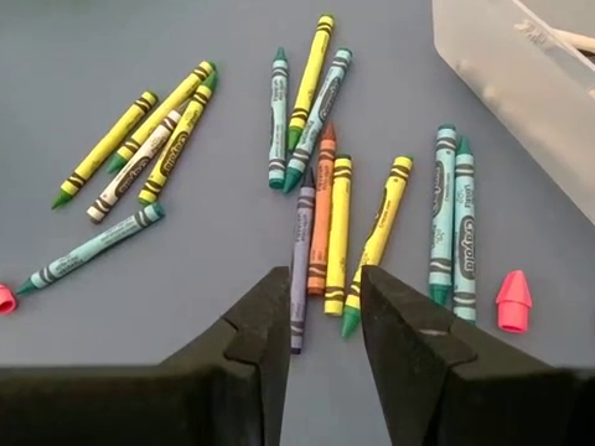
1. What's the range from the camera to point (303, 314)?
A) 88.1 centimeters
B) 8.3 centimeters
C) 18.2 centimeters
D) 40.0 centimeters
C
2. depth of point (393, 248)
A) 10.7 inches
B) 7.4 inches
B
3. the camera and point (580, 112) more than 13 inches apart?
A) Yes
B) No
B
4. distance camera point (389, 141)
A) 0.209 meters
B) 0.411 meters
A
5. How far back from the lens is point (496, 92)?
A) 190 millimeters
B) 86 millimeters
A
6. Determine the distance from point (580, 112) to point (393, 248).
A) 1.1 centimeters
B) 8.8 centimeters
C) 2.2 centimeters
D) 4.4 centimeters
B
